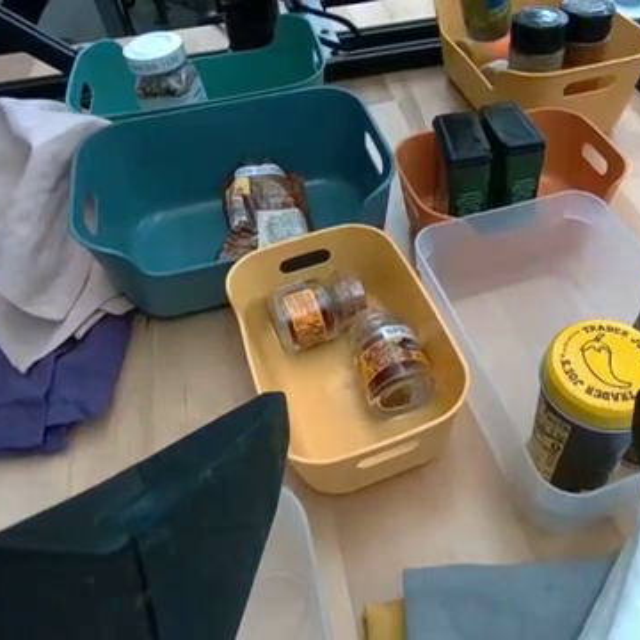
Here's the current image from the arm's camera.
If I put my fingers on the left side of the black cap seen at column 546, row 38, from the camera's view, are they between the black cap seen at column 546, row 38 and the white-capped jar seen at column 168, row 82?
yes
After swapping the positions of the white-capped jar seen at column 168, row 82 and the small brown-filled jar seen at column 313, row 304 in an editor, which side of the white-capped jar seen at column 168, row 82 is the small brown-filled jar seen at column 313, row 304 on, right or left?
left
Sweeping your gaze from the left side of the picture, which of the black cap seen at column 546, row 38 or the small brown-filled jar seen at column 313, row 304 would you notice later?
the black cap
